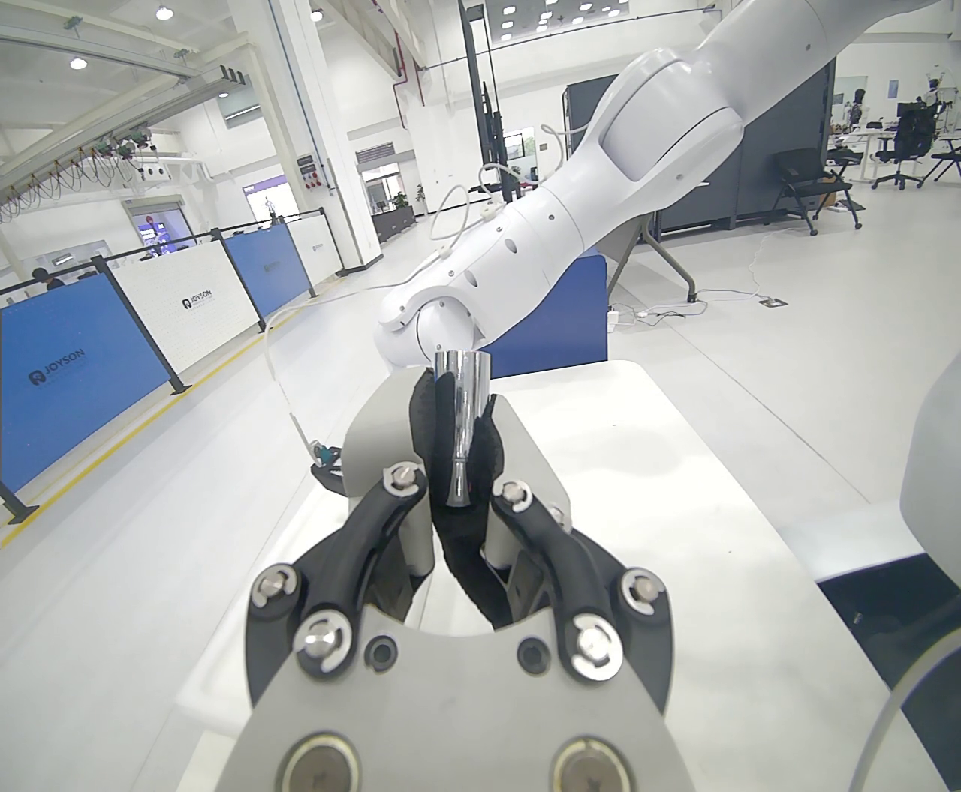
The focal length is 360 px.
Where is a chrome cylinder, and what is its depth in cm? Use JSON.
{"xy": [468, 367], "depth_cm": 12.4}
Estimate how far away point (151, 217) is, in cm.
487.1
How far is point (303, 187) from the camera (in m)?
5.175
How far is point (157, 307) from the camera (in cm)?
306.7
